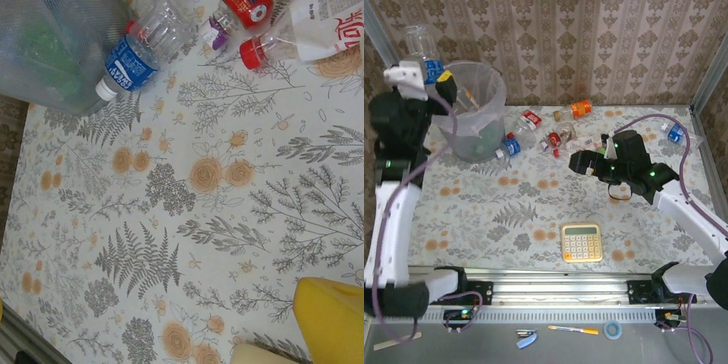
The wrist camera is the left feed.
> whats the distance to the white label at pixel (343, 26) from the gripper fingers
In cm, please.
28.7 cm
